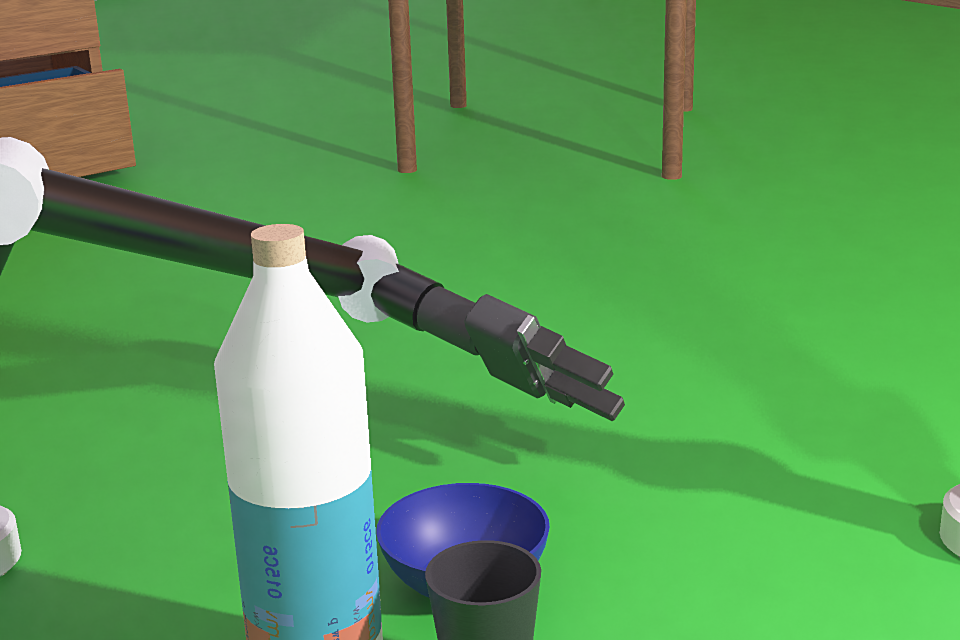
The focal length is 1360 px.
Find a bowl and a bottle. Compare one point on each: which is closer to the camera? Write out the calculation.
Bowl: at (455, 523), depth ≈ 103.7 cm
Bottle: at (297, 455), depth ≈ 78.9 cm
Comparison: 78.9 < 103.7
Closer to the camera: bottle
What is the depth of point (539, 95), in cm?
237.2
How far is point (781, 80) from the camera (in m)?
2.420
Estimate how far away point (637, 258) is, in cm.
161.2
